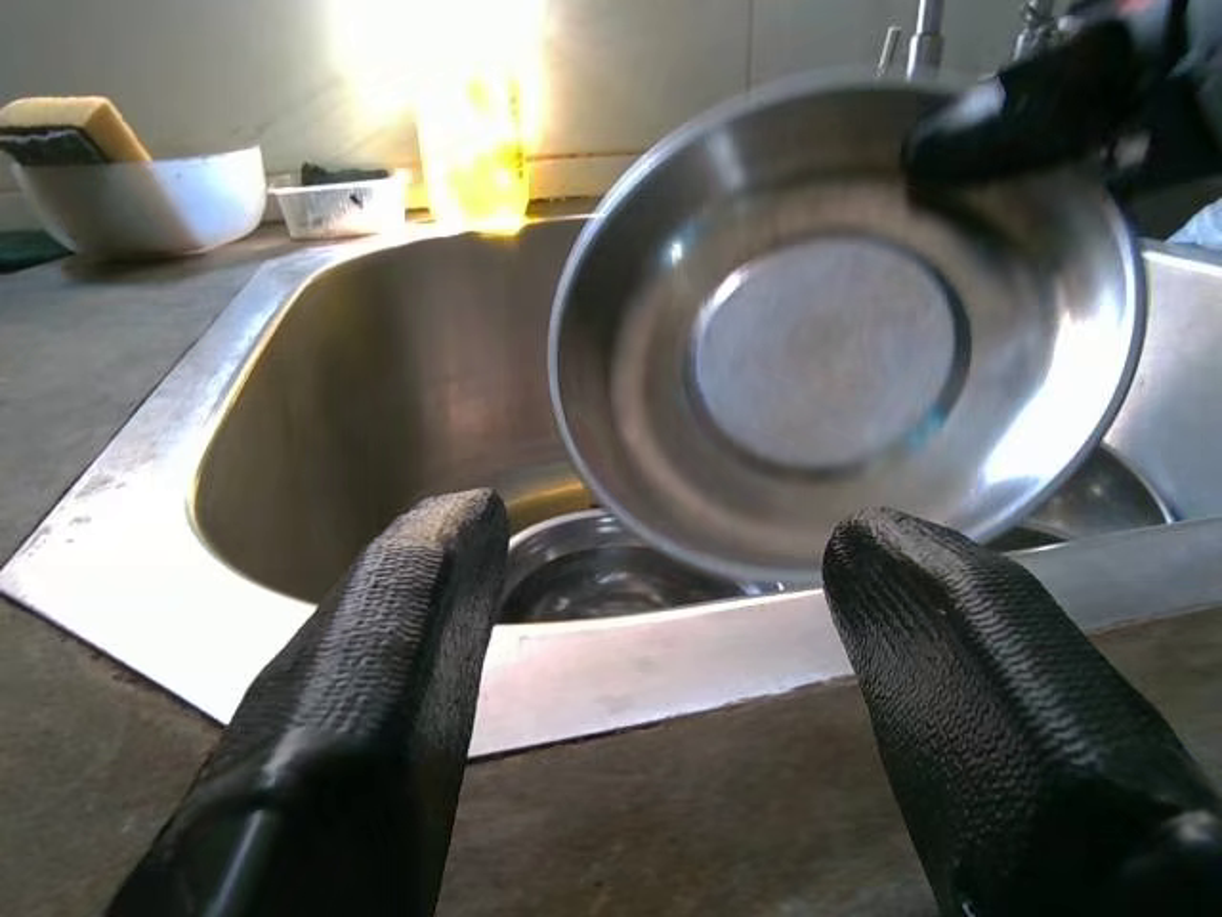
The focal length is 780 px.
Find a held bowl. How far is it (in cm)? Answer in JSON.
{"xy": [841, 344], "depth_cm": 27.1}
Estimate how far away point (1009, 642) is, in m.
0.07
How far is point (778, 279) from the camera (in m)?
0.28
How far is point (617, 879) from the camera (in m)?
0.10
